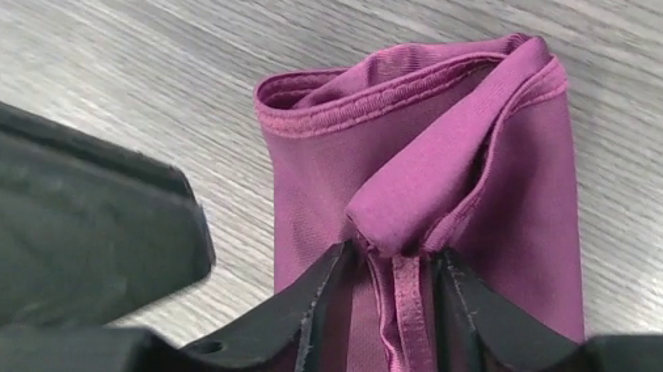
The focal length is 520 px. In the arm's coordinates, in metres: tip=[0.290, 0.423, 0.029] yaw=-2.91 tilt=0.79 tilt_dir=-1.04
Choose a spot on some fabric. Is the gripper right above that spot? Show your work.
Fabric: pixel (413, 152)
Spot straight below the gripper: (391, 260)
Error right in the picture: about 0.010 m
Error up in the picture: about 0.032 m
Picture right, in the arm's axes = (cos(yaw), sin(yaw)) = (cos(-2.91), sin(-2.91)) = (-0.973, -0.230)
Picture up, in the arm's axes = (-sin(yaw), cos(yaw)) = (0.230, -0.973)
Move = error right * picture right + error up * picture up = 0.010 * (-0.973, -0.230) + 0.032 * (0.230, -0.973) = (-0.002, -0.033) m
Goal = tip + move = (0.290, 0.423) + (-0.002, -0.033) = (0.288, 0.390) m
Distance to move = sqrt((-0.002)^2 + (-0.033)^2) = 0.033 m
Lined up (within 0.02 m)? 0.033 >= 0.02, so no
